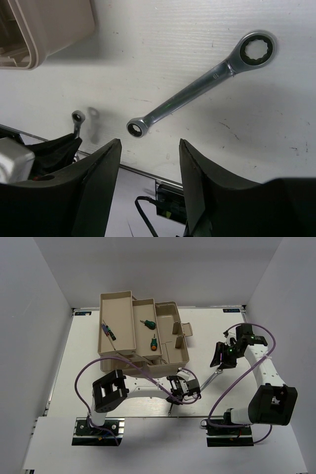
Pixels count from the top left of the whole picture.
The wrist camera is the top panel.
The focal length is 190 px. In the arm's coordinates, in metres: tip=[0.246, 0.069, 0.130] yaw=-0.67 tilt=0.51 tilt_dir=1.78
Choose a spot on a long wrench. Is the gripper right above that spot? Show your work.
Long wrench: at (197, 88)
Where the gripper would land: (191, 88)
Gap right in the picture ≈ 0.008 m
Gap up in the picture ≈ 0.000 m
Picture right, in the arm's axes = (cos(yaw), sin(yaw)) = (cos(-0.67), sin(-0.67)) = (0.784, -0.621)
Picture up, in the arm's axes = (-sin(yaw), cos(yaw)) = (0.621, 0.784)
Move = gap right × picture right + gap up × picture up = 0.008 × (0.784, -0.621) + 0.000 × (0.621, 0.784) = (0.006, -0.005) m
Target = tip + move = (0.246, 0.069) + (0.006, -0.005) = (0.252, 0.064) m
Length of the move = √(0.006² + (-0.005)²) = 0.008 m
Lined up (within 0.02 m)? 0.008 < 0.02, so yes
